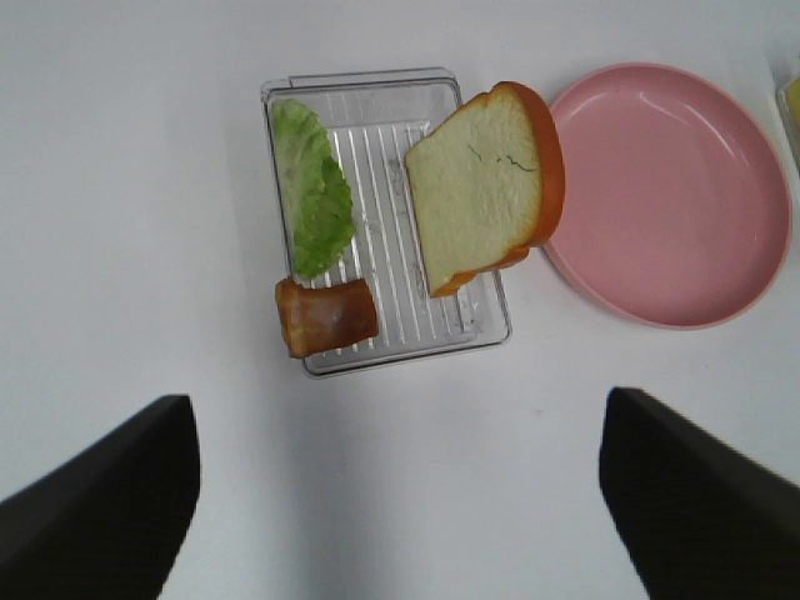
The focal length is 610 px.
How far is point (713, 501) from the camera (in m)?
0.08
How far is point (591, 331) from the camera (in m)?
0.45
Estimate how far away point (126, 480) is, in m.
0.09
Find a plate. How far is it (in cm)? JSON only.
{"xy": [673, 234], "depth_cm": 48.0}
